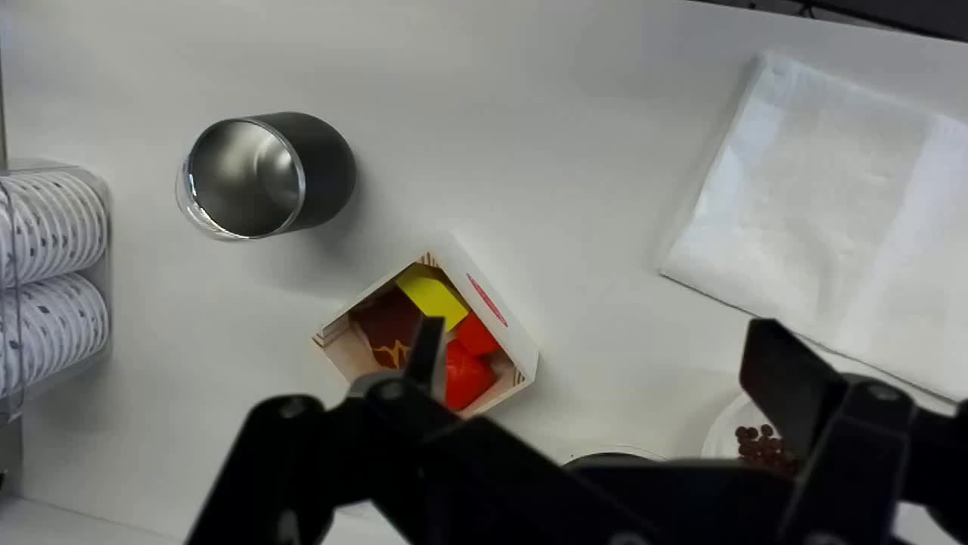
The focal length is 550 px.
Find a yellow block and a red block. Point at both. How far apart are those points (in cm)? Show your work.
Yellow block: pixel (435, 297), depth ≈ 44.8 cm
Red block: pixel (475, 337), depth ≈ 44.2 cm
Gap across the image ≈ 4.5 cm
Depth gap = 44.8 − 44.2 = 0.6 cm
Total distance = √(gap across the image² + depth gap²) = √(4.5² + 0.6²) = 4.5 cm
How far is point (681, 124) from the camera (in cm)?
41.6
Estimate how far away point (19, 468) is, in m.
0.614
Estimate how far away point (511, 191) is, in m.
0.449
